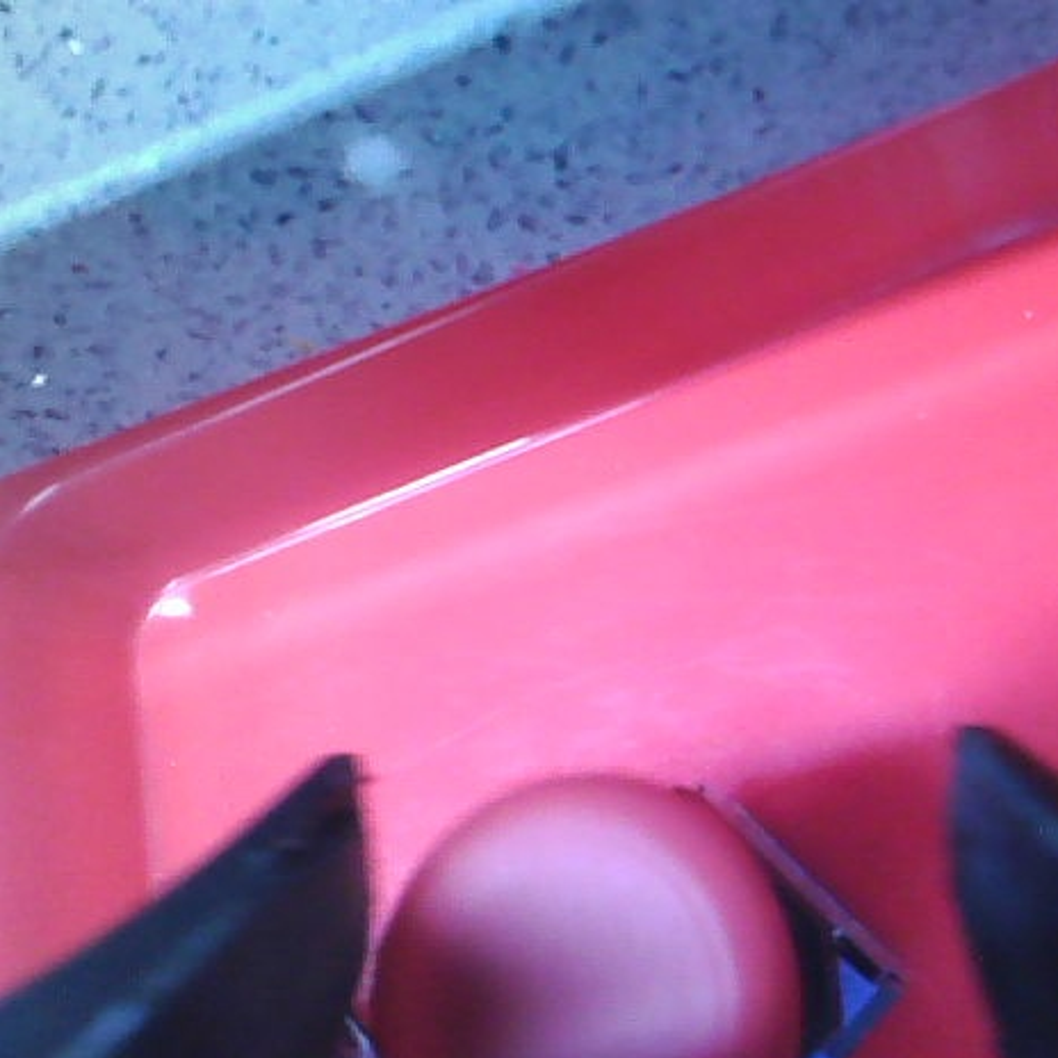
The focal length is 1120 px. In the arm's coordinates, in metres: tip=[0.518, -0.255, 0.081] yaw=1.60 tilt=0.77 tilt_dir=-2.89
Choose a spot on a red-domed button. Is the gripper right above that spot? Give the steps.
Red-domed button: at (584, 949)
Going straight down, the gripper lands at: (676, 829)
Error right in the picture ~ -0.003 m
Error up in the picture ~ -0.012 m
Picture right, in the arm's axes = (cos(yaw), sin(yaw)) = (cos(1.60), sin(1.60)) = (-0.029, 1.000)
Picture up, in the arm's axes = (-sin(yaw), cos(yaw)) = (-1.000, -0.029)
Move = error right * picture right + error up * picture up = -0.003 * (-0.029, 1.000) + (-0.012) * (-1.000, -0.029) = (0.012, -0.003) m
Goal = tip + move = (0.518, -0.255) + (0.012, -0.003) = (0.530, -0.258) m
Length of the move = sqrt(0.012**2 + (-0.003)**2) = 0.012 m
Lined up (within 0.02 m)? 0.012 < 0.02, so yes
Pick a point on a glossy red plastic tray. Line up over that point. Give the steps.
Glossy red plastic tray: at (723, 457)
Going straight down, the gripper lands at: (676, 829)
Error right in the picture ~ -0.001 m
Error up in the picture ~ 0.067 m
Picture right, in the arm's axes = (cos(yaw), sin(yaw)) = (cos(1.60), sin(1.60)) = (-0.029, 1.000)
Picture up, in the arm's axes = (-sin(yaw), cos(yaw)) = (-1.000, -0.029)
Move = error right * picture right + error up * picture up = -0.001 * (-0.029, 1.000) + 0.067 * (-1.000, -0.029) = (-0.067, -0.003) m
Goal = tip + move = (0.518, -0.255) + (-0.067, -0.003) = (0.451, -0.258) m
Length of the move = sqrt((-0.067)**2 + (-0.003)**2) = 0.067 m
Already lined up (within 0.02 m)? 0.067 >= 0.02, so no
